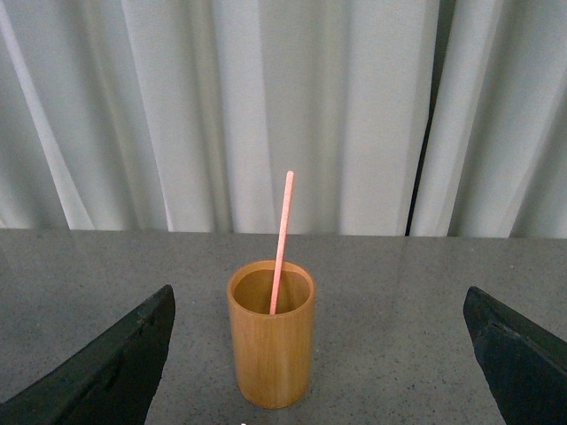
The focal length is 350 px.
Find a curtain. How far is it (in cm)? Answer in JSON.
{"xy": [267, 106], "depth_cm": 52.2}
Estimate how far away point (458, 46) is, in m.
0.482
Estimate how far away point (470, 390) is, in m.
0.370
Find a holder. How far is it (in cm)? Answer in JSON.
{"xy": [272, 340], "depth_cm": 30.5}
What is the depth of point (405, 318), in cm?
46.5
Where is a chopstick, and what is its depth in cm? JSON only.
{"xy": [282, 240], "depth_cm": 35.0}
